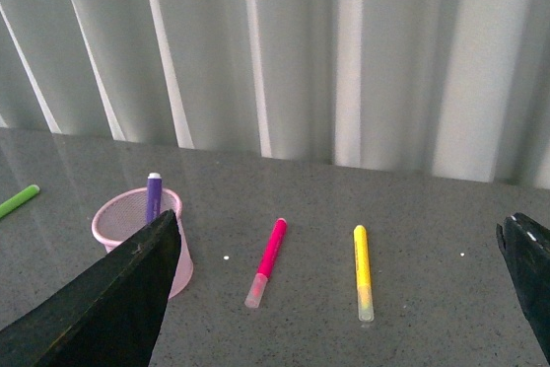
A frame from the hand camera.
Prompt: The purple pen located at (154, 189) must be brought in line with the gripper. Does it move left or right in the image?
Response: Right.

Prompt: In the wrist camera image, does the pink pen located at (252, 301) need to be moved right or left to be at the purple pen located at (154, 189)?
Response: Left.

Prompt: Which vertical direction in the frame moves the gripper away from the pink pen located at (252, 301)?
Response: Up.

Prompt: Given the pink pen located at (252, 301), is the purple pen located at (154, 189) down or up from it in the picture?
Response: Up.

